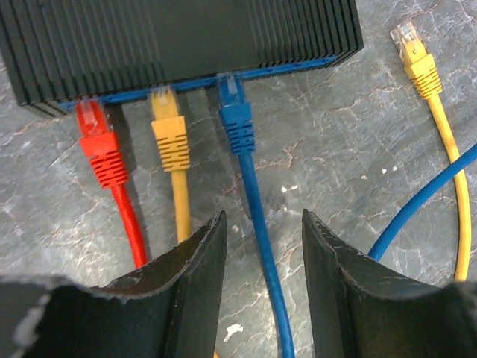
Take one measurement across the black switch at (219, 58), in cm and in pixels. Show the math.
Actual size ≈ 13.7 cm
Endpoints: (3, 58), (346, 58)
Size in pixels = 346 - 3 = 343 px
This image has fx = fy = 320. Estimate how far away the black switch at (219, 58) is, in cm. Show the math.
Distance = focal length · actual size / size in pixels = 320 · 13.7 / 343 = 12.8 cm
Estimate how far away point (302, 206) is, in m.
0.17
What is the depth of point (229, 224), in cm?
16.0
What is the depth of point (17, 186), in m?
0.13
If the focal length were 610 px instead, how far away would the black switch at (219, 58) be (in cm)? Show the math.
Distance = focal length · actual size / size in pixels = 610 · 13.7 / 343 = 24.4 cm
